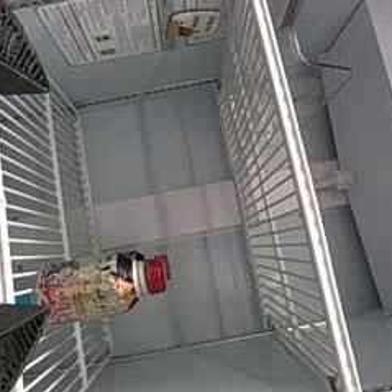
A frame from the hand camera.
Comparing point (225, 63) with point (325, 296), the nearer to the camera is point (325, 296).
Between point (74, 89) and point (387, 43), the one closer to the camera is point (387, 43).
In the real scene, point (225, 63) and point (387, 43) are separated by 0.232 m, point to point.
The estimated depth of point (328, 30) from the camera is 0.578 m.
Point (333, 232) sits 0.662 m from the camera.
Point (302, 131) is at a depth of 0.690 m.
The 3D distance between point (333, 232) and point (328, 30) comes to 0.345 m.
